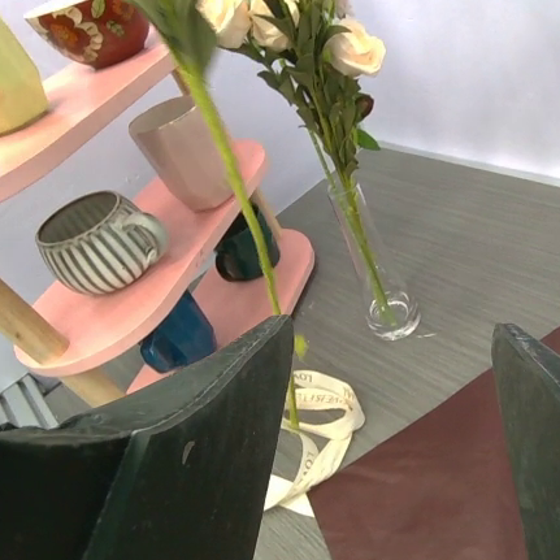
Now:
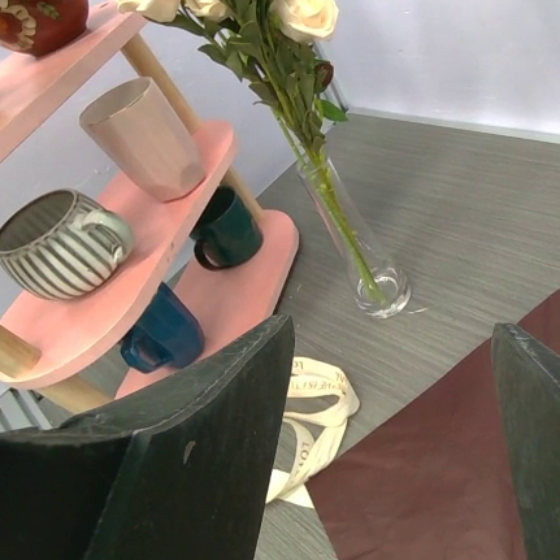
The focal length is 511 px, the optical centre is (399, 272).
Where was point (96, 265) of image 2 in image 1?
[131, 264]
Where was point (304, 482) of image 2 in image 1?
[306, 491]
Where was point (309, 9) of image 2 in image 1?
[360, 48]
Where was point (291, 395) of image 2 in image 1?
[299, 407]
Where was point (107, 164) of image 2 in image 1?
[137, 173]
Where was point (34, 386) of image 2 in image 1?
[59, 374]
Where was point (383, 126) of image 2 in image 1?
[402, 160]
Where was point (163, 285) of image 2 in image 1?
[186, 289]
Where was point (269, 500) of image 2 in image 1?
[270, 506]
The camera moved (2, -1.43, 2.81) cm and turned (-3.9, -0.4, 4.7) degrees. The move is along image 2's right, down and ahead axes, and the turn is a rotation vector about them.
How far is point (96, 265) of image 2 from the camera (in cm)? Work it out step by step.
Same point in image 1: (131, 264)
Lens distortion: small
Without the rotation = (131, 264) rotated by (3.9, 0.4, -4.7) degrees = (134, 251)
Disparity in x = 134 - 96 = 38 px
Pixels from centre = 134 - 399 = -265 px
Depth = (focal length * move right - pixels from centre * move ahead) / disparity = (511 * 2 - (-265) * 2.81) / 38 = (1022 - (-744.65)) / 38 = 1766.65 / 38 = 46.5 cm
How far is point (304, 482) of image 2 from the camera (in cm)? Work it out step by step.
Same point in image 1: (306, 491)
Lens distortion: small
Without the rotation = (306, 491) rotated by (3.9, 0.4, -4.7) degrees = (328, 457)
Disparity in y = 457 - 482 = -25 px
Pixels from centre = 457 - 272 = 185 px
Depth = (focal length * move down - pixels from centre * move ahead) / disparity = (511 * (-1.43) - 185 * 2.81) / (-25) = (-730.73 - 519.85) / (-25) = -1250.58 / (-25) = 50.0 cm
